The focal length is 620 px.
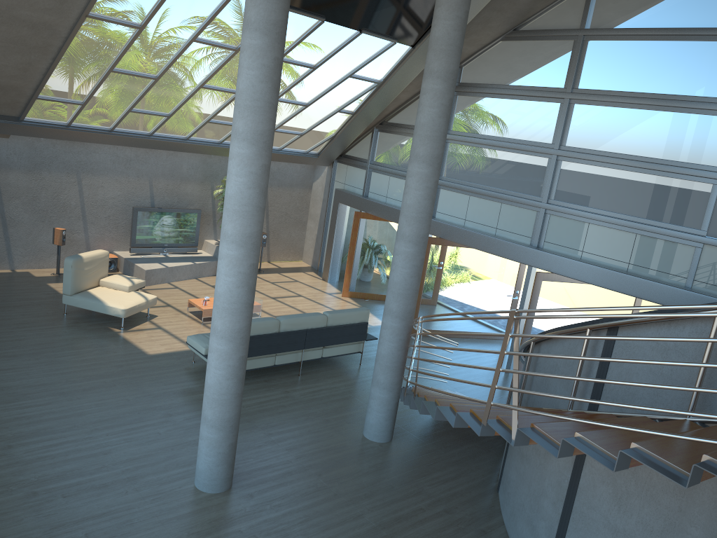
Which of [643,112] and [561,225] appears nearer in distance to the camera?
[643,112]

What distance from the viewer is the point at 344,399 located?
28.9 feet

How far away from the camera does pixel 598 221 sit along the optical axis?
9633 millimetres

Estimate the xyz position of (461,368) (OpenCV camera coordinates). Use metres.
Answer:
(1.78, 1.72, 10.78)

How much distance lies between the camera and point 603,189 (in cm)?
957

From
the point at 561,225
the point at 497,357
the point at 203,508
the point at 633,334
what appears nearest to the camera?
the point at 633,334

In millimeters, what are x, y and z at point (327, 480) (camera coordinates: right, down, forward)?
(-338, 2292, 6742)

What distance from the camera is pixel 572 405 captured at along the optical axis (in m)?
5.12

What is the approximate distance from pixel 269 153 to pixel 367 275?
8676 mm

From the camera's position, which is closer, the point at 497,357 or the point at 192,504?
the point at 192,504

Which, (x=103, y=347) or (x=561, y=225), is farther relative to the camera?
(x=561, y=225)

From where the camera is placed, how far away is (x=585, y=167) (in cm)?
978

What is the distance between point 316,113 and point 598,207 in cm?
588

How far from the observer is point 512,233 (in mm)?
10820

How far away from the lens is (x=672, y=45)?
345 inches

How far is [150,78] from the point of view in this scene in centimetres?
1004

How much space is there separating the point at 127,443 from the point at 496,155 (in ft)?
25.1

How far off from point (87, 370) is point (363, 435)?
152 inches

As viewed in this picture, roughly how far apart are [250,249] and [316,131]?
835 centimetres

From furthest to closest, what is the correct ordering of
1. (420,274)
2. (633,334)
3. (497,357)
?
(497,357) → (420,274) → (633,334)

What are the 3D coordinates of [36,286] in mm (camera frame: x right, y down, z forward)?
(-6004, 320, 11588)

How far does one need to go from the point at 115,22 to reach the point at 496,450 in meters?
7.62

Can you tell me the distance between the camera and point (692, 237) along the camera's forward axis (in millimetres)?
8652
